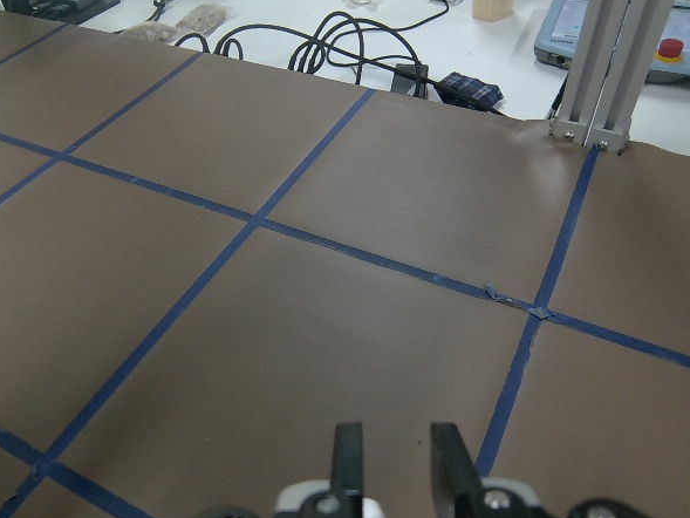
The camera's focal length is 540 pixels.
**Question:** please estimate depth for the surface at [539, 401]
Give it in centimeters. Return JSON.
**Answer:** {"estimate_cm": 34.9}

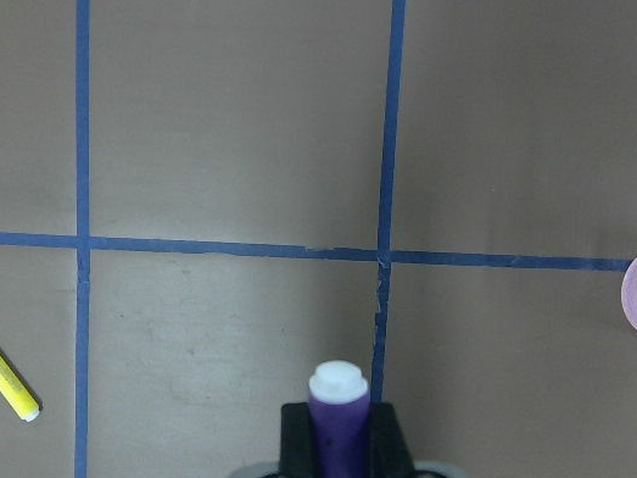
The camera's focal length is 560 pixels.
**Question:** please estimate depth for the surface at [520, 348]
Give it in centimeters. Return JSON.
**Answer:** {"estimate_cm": 47.1}

